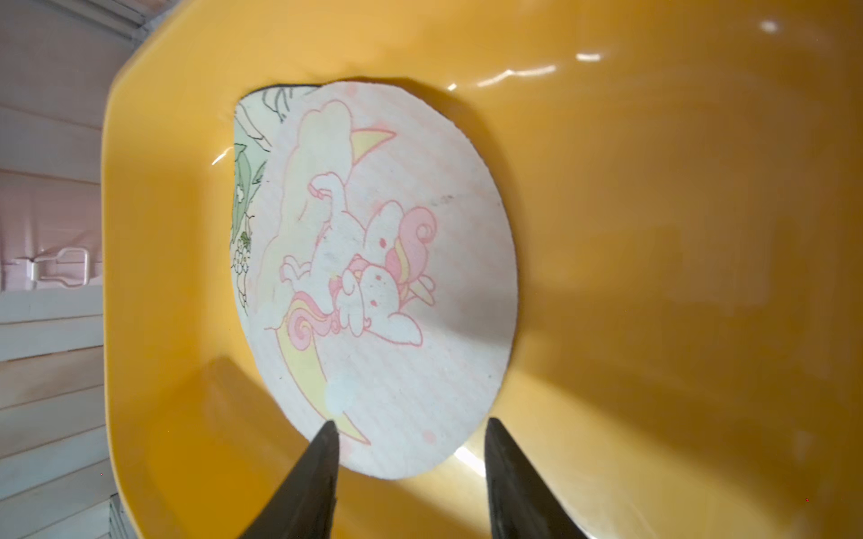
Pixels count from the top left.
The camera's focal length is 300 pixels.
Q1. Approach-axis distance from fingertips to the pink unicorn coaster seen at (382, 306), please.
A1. 50 millimeters.

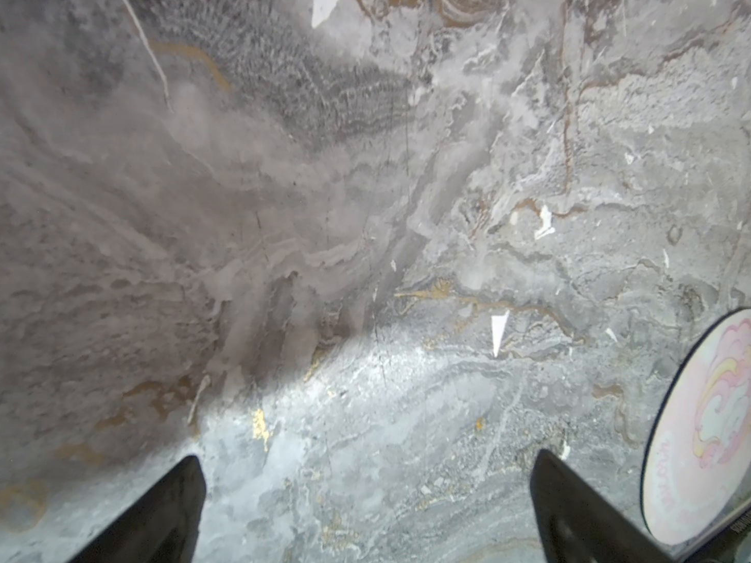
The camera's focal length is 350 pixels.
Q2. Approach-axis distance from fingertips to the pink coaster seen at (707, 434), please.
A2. 112 millimeters.

